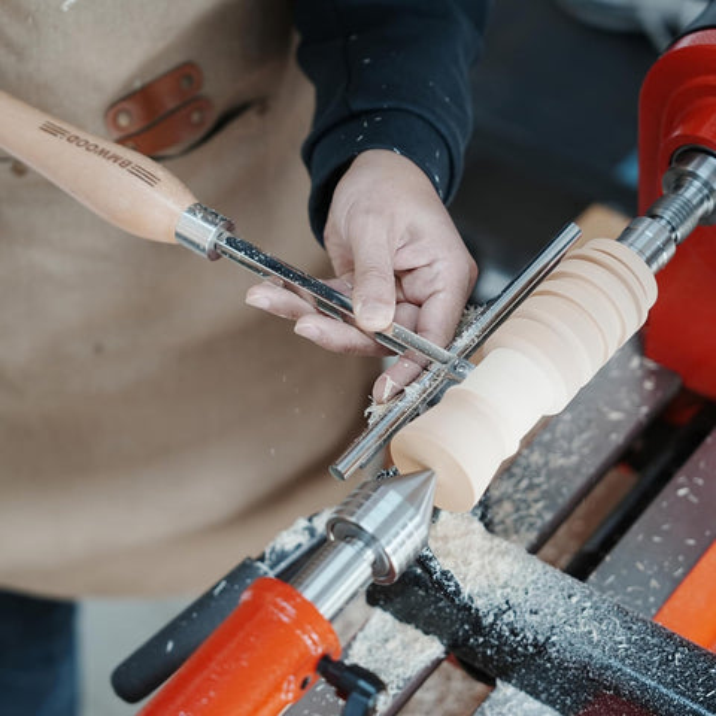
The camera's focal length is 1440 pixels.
Range to the turned wooden workpiece (millimeters)? Number only.

734

What's the z-distance of the metal ferrule from the camera (millimeters)? Number only.

831

How far apart are the turned wooden workpiece at (528, 370) and the metal ferrule at (202, 230) in real space, point to point (millimeters)? Number only.

217

